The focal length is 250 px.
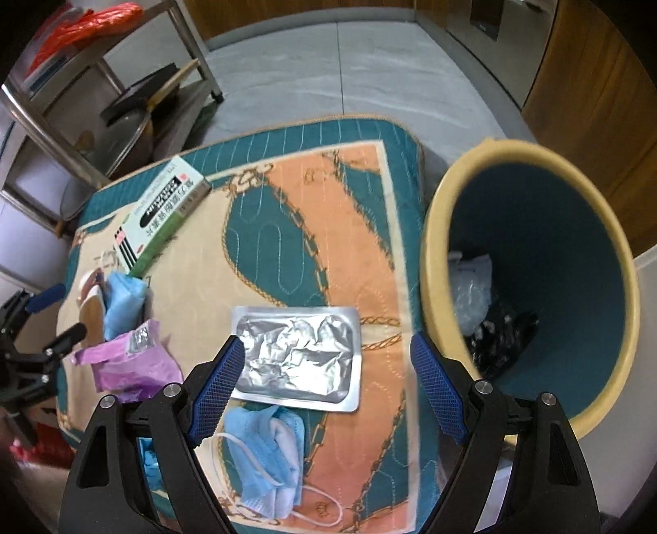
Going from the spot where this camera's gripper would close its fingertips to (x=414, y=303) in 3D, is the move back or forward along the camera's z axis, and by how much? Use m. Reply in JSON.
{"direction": "forward", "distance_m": 0.033}

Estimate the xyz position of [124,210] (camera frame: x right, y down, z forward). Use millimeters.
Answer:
(-271, -81, 246)

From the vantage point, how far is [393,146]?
8.20 inches

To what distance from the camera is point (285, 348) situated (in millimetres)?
159

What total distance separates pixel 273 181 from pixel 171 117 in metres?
0.60

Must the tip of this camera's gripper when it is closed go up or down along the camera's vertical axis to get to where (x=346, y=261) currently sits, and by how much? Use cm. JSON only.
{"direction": "up", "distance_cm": 4.4}

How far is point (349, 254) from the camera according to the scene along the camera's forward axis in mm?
182

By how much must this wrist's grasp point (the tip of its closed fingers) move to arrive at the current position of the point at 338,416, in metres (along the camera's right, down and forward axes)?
(0.005, 0.059, 0.019)

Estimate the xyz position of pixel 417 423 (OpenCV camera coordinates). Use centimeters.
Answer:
(5.8, 9.9, 13.6)

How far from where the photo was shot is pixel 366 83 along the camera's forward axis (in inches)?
23.65

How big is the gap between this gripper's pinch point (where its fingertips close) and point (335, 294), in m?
0.05

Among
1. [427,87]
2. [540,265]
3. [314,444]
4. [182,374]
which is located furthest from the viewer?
[427,87]

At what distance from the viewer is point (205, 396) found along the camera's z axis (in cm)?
7.1

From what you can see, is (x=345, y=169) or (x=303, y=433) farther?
(x=345, y=169)

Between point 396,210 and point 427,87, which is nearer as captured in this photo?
point 396,210

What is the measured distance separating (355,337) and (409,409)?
2.40 inches

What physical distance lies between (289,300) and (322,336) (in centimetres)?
3.9

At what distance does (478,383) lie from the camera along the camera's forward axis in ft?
0.23

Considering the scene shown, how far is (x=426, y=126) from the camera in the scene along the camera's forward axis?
0.52m

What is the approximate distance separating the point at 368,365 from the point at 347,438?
5.3 cm

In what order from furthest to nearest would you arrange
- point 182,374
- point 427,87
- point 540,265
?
1. point 427,87
2. point 540,265
3. point 182,374

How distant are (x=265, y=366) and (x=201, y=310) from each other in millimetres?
77

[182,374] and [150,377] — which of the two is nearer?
[150,377]

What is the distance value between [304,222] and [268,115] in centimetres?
58.6

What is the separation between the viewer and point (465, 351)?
0.12m

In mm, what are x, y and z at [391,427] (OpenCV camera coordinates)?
(40, 101, 138)

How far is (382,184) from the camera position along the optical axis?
19.4 cm
